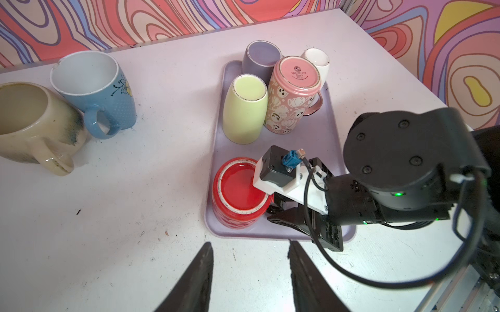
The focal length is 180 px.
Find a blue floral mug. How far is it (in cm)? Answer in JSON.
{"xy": [87, 77], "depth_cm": 28.0}
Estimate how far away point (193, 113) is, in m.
0.369
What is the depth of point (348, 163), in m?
0.139
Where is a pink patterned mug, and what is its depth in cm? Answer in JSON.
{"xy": [294, 87], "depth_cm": 27.8}
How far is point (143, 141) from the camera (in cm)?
32.6
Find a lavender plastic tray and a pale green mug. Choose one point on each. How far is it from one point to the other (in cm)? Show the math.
Lavender plastic tray: at (315, 135), depth ≈ 39.3 cm
Pale green mug: at (245, 104), depth ≈ 27.1 cm
Difference in the image plane ≈ 15.6 cm
Depth difference = 39.3 - 27.1 = 12.2 cm
Straight-line distance = √(difference in the image plane² + depth difference²) = √(15.6² + 12.2²) = 19.8 cm
